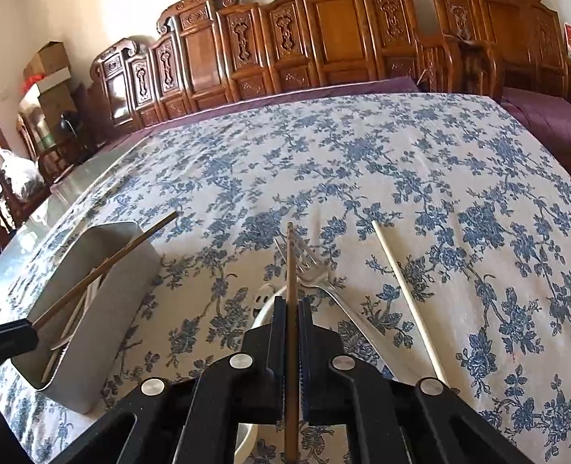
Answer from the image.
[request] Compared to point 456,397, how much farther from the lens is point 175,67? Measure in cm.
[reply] ~123.3 centimeters
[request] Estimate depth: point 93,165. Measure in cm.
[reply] ~79.4 centimeters
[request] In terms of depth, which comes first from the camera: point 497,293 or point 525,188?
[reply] point 497,293
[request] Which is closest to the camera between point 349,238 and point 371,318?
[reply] point 371,318
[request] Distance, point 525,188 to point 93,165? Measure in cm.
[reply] ~111.6 centimeters
